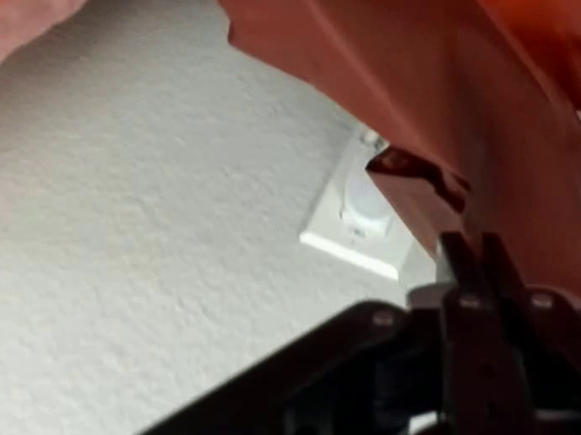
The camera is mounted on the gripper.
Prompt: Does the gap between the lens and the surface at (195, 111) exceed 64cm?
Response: No

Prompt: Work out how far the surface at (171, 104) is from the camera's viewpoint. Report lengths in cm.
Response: 44.7

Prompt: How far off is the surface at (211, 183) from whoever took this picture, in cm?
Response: 41.7

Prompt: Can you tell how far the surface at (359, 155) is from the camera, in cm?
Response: 40.4

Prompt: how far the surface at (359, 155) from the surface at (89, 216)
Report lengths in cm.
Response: 17.6

